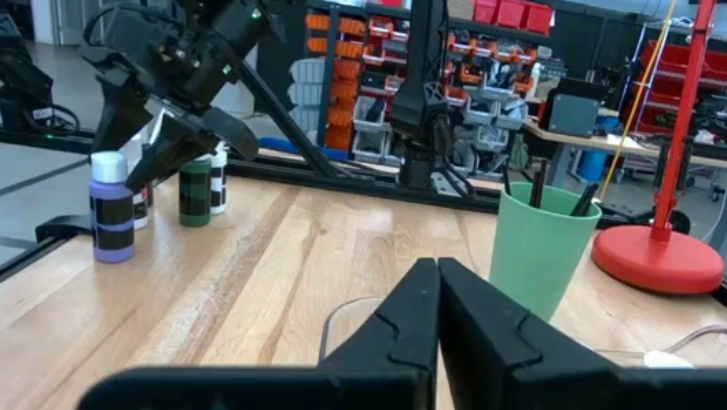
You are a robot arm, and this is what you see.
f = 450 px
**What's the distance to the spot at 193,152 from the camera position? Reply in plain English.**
The spot at 193,152 has a depth from the camera of 41.6 centimetres.

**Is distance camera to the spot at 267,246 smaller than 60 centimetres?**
yes

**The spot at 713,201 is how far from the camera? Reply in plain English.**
The spot at 713,201 appears at a camera distance of 358.6 centimetres.

